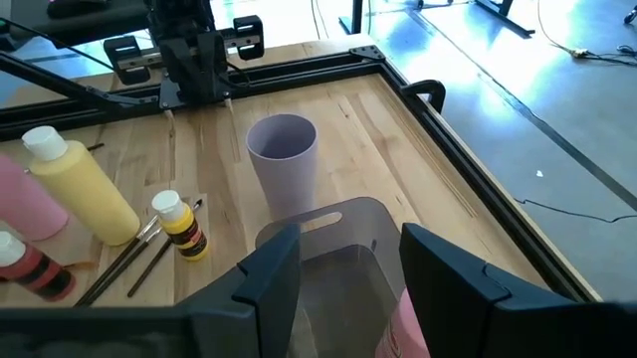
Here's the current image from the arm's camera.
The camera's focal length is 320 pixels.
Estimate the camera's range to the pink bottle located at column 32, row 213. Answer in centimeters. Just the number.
38.3
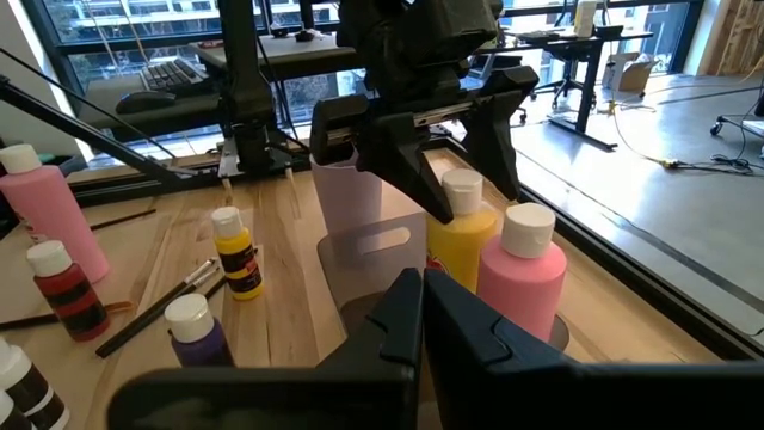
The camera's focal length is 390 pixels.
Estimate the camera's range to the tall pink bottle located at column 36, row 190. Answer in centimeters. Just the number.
38.2
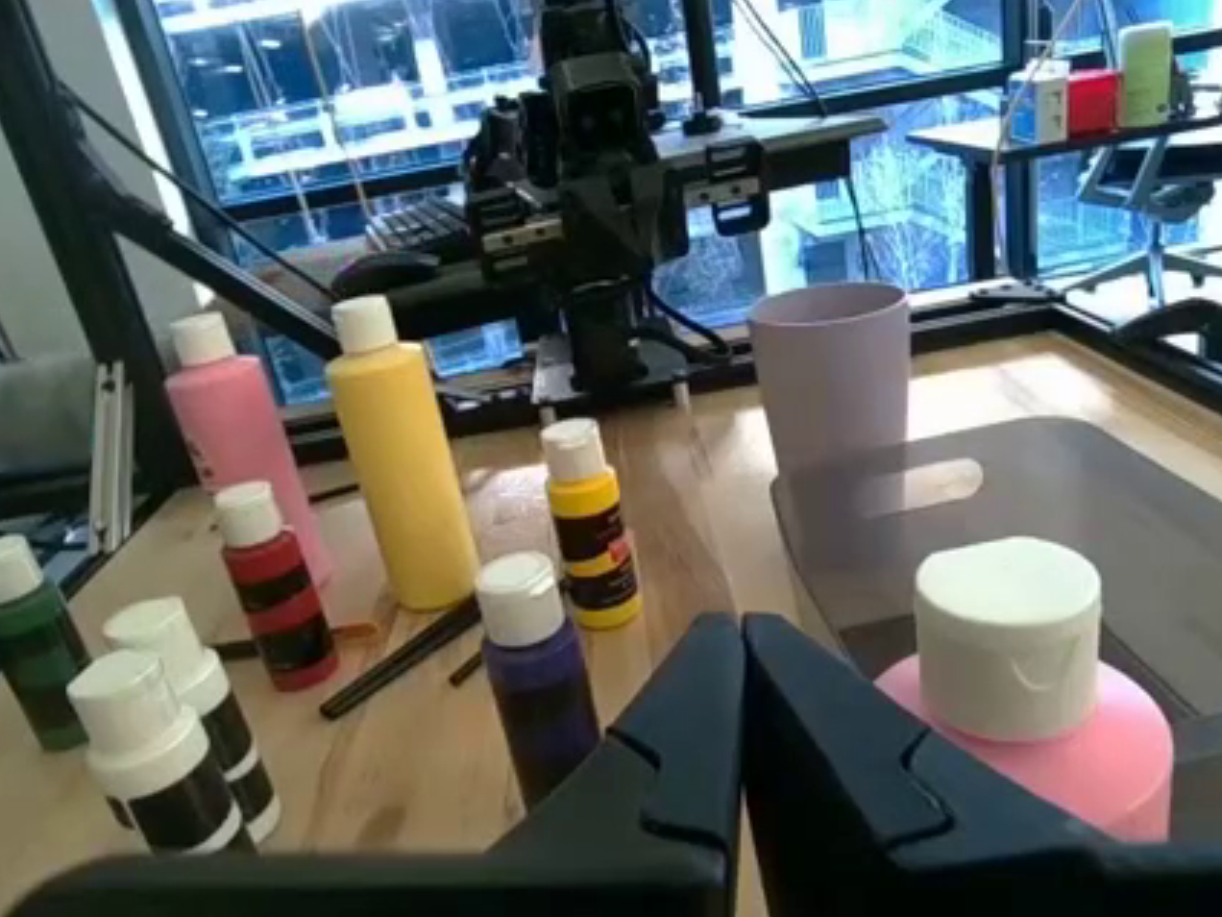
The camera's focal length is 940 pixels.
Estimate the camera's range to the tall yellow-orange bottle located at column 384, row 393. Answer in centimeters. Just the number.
45.1
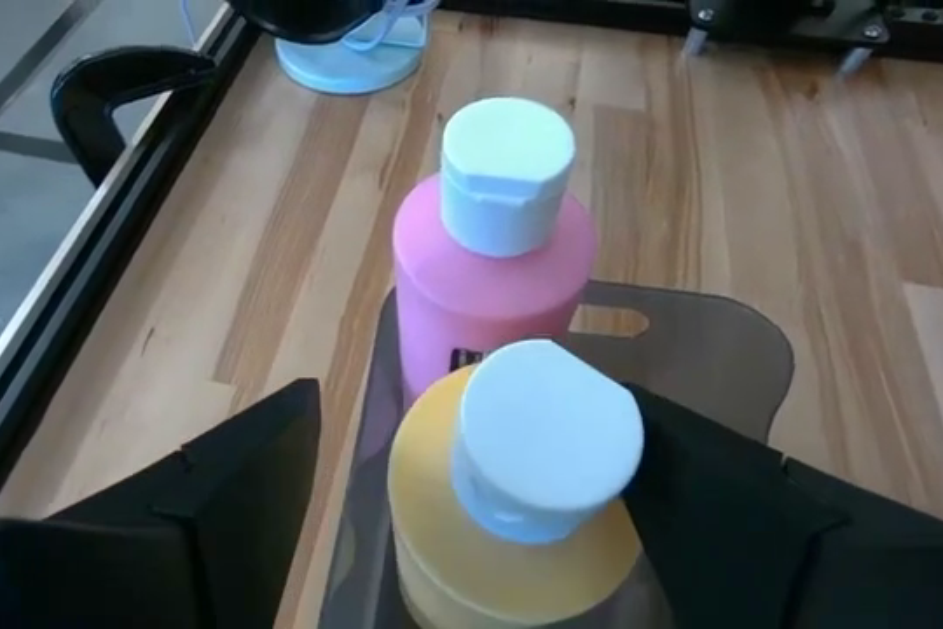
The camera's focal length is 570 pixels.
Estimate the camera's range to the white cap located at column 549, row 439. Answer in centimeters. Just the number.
8.1
